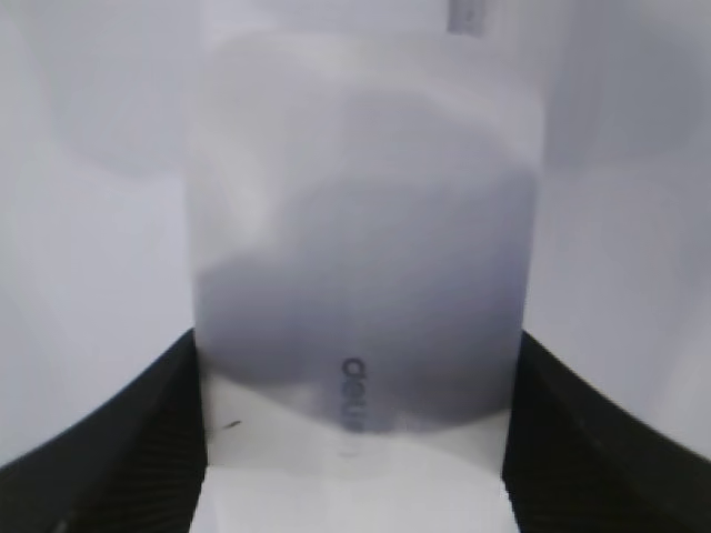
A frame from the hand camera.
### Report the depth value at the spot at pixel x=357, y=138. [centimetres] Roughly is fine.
About 9 cm

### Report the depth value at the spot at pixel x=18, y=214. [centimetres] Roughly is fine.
About 24 cm

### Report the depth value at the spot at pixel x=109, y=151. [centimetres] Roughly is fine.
About 25 cm

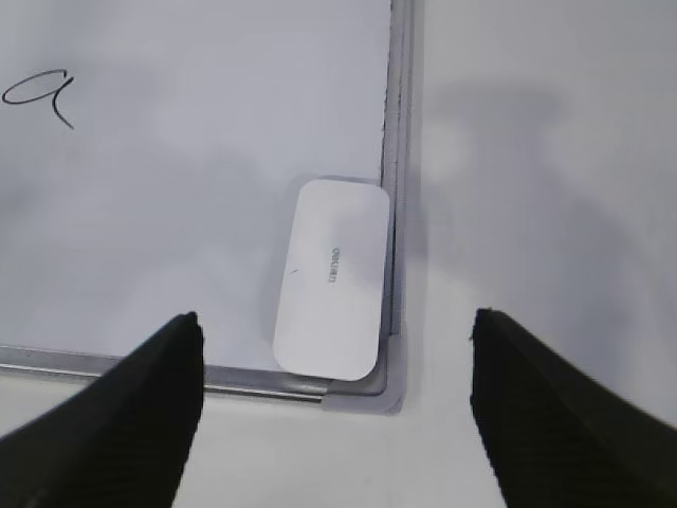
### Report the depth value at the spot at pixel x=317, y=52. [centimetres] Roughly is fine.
About 45 cm

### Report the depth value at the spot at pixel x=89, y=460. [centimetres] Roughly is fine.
About 7 cm

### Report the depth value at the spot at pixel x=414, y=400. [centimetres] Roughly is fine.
About 33 cm

